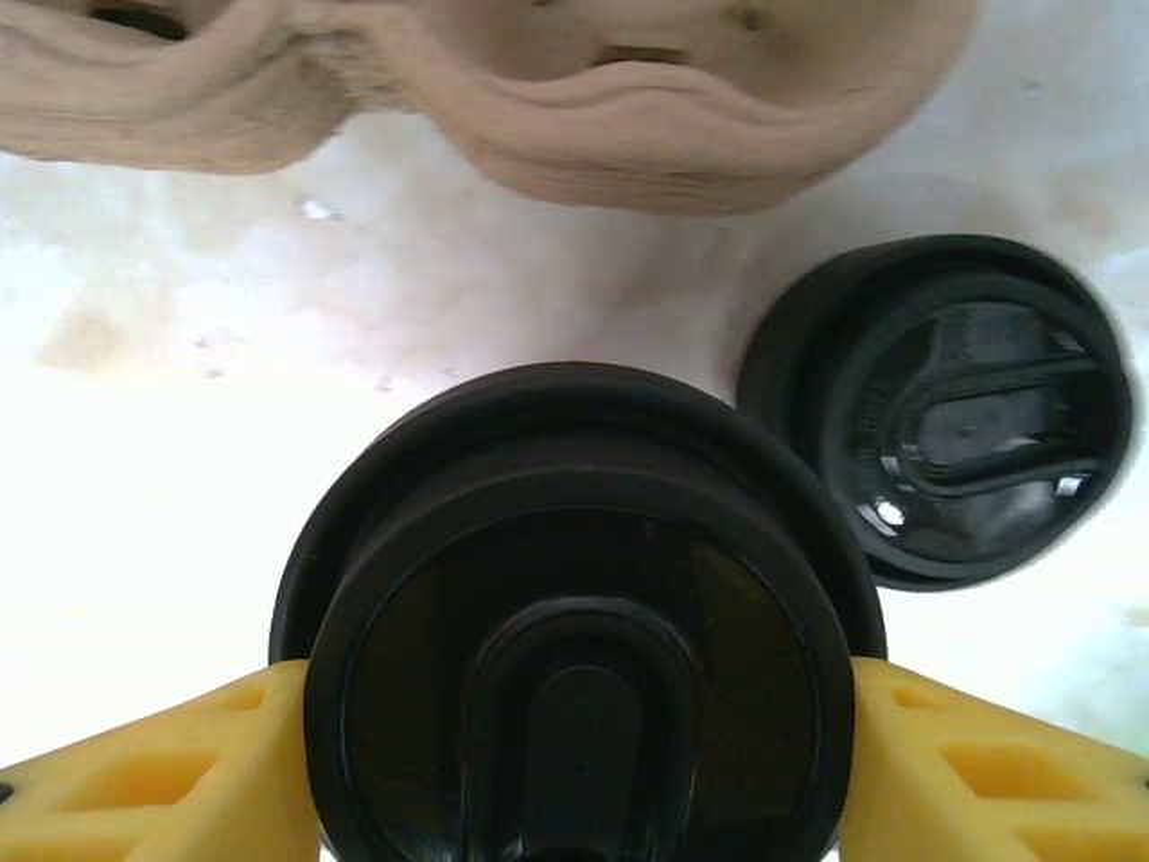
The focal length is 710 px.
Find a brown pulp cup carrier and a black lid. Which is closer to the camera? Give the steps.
Brown pulp cup carrier: at (659, 106), depth ≈ 11.4 cm
Black lid: at (580, 650), depth ≈ 8.2 cm
Depths: 8.2 < 11.4
Answer: black lid
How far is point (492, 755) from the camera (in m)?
0.083
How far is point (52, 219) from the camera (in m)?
0.195
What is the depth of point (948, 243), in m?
0.161
